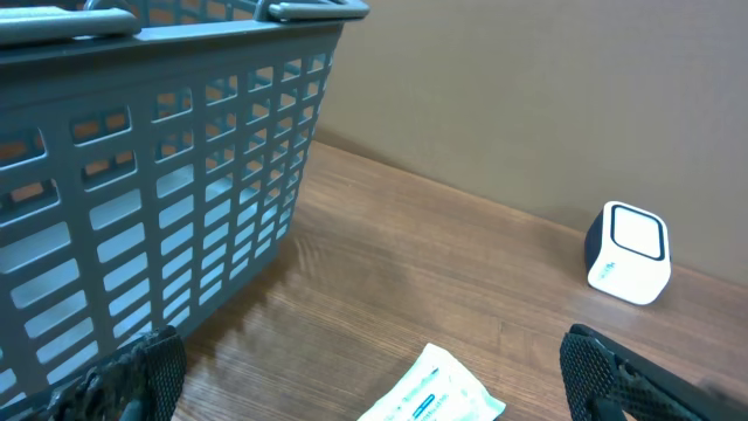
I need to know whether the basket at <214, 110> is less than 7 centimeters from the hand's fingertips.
No.
